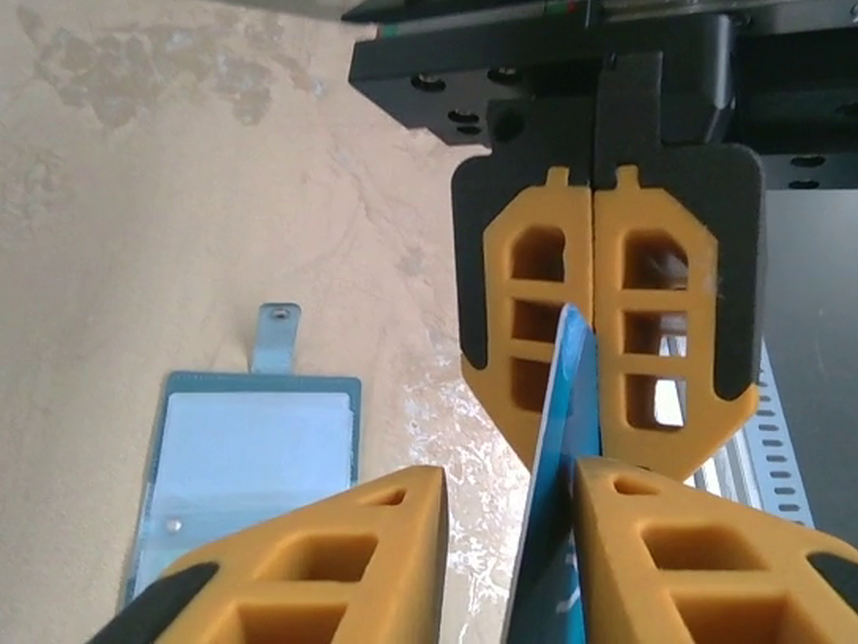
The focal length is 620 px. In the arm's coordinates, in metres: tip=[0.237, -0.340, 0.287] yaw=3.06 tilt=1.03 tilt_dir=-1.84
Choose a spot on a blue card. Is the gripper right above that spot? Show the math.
Blue card: at (544, 603)
Where the gripper would land: (503, 485)
Gap right in the picture: about 0.005 m
Gap up in the picture: about -0.017 m
Picture right, in the arm's axes = (cos(yaw), sin(yaw)) = (cos(3.06), sin(3.06)) = (-0.997, 0.082)
Picture up, in the arm's axes = (-sin(yaw), cos(yaw)) = (-0.082, -0.997)
Move = gap right * picture right + gap up * picture up = 0.005 * (-0.997, 0.082) + (-0.017) * (-0.082, -0.997) = (-0.004, 0.017) m
New position = tip + move = (0.237, -0.340) + (-0.004, 0.017) = (0.233, -0.323) m
Distance to move = sqrt((-0.004)^2 + 0.017^2) = 0.017 m
Lined up (within 0.02 m)? 0.017 < 0.02, so yes
